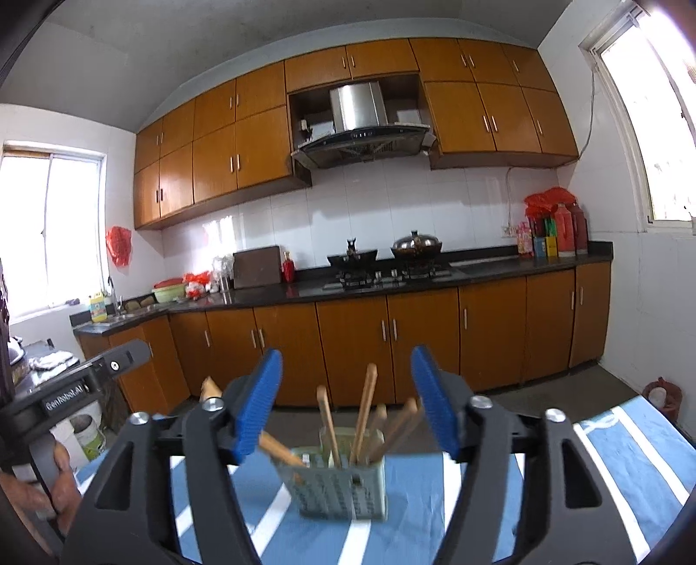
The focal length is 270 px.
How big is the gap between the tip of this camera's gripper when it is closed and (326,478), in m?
0.23

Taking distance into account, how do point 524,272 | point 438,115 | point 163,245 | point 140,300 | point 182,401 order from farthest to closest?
1. point 163,245
2. point 140,300
3. point 182,401
4. point 438,115
5. point 524,272

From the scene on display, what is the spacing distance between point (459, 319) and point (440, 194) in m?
0.95

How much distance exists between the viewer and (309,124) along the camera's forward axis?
6.052 feet

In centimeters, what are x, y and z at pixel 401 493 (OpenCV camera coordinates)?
(8.3, 32.8, 31.6)

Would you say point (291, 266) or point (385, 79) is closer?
point (385, 79)

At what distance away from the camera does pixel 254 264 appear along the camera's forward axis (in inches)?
79.69

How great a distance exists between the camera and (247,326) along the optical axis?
153.3cm

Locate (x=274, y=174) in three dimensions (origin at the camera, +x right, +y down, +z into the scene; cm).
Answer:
(-46.7, -68.6, 157.9)

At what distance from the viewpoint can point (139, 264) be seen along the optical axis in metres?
1.91

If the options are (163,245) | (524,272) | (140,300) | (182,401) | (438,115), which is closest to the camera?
(524,272)

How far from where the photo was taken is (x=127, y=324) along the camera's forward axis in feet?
4.12

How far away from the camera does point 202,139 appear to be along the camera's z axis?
1620mm

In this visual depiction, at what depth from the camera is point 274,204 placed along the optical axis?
200.3 cm

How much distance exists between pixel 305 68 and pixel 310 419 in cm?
236.0

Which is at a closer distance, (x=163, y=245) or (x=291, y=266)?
(x=291, y=266)

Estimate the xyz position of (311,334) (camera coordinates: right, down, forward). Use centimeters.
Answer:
(-20.2, 29.2, 147.6)

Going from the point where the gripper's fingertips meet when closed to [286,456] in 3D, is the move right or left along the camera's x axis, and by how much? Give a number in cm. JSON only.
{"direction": "left", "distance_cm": 7.4}

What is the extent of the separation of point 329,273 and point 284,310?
1.948ft

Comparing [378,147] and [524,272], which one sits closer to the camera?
[524,272]

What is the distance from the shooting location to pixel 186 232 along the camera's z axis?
2.18 meters

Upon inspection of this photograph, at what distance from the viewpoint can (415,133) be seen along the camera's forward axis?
135.4cm

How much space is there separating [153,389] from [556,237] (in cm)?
294.8

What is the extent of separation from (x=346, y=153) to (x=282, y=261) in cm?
93.7

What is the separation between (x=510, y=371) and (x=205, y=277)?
2388 mm

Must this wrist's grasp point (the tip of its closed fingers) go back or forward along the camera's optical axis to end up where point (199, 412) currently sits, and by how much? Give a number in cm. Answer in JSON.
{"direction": "back", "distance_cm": 4.7}

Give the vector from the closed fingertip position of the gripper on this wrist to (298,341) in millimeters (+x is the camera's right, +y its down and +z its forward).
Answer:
(-282, 304, 1366)
